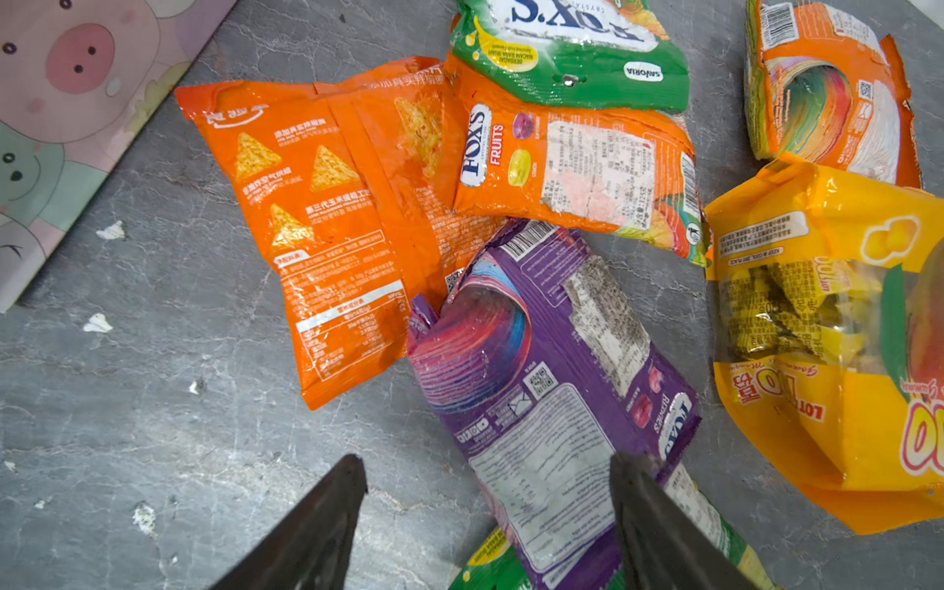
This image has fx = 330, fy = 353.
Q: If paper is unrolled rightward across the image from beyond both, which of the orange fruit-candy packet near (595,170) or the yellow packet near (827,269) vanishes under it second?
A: the yellow packet
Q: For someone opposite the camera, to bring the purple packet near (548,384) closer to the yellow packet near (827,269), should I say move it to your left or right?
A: left
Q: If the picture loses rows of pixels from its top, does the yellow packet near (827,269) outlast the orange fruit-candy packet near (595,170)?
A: yes
